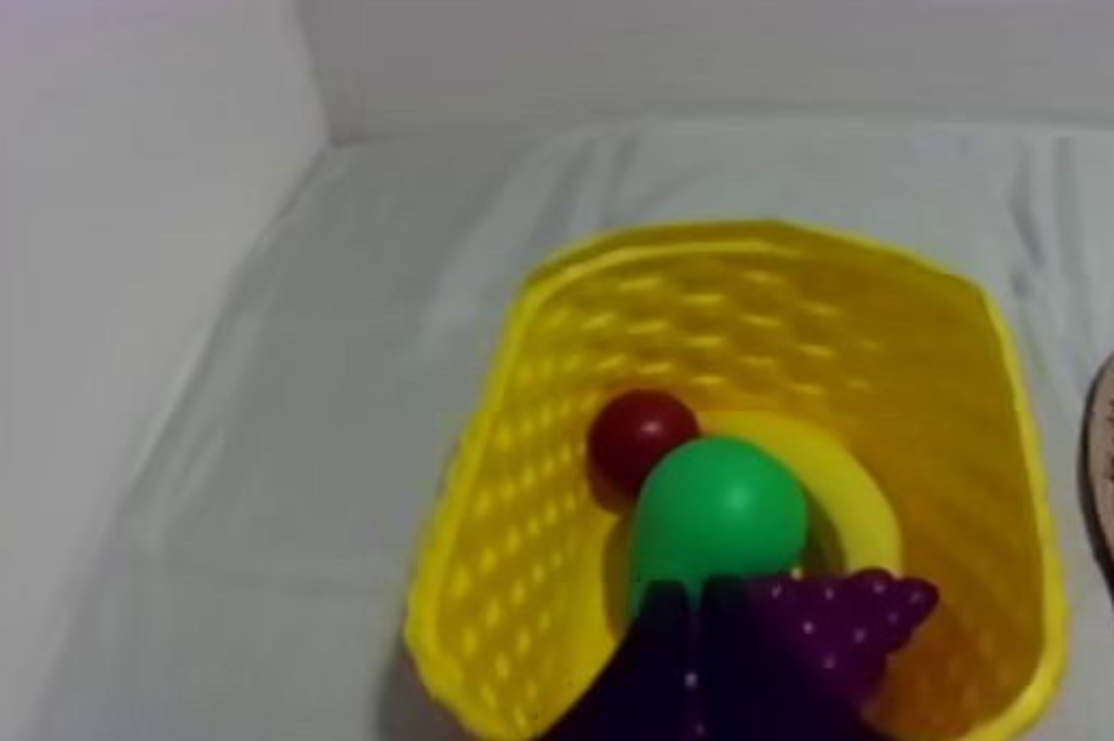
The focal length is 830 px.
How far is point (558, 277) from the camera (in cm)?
33.9
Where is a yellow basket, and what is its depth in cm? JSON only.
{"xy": [943, 429], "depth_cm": 32.3}
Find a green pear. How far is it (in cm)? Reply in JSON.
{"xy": [716, 515], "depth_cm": 30.3}
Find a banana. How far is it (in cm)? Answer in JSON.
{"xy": [855, 493], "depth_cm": 34.8}
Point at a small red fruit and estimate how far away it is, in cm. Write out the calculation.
Position in the image: (641, 435)
Opposite edges: (599, 472), (676, 398)
Apparent span = √((676 - 599)² + (472 - 398)²) = 107 px
True span ≈ 4.7 cm
Depth = focal length × true span / apparent span = 830 × 4.7 / 107 = 36.5 cm
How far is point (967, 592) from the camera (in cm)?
28.7
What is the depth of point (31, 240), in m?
0.35
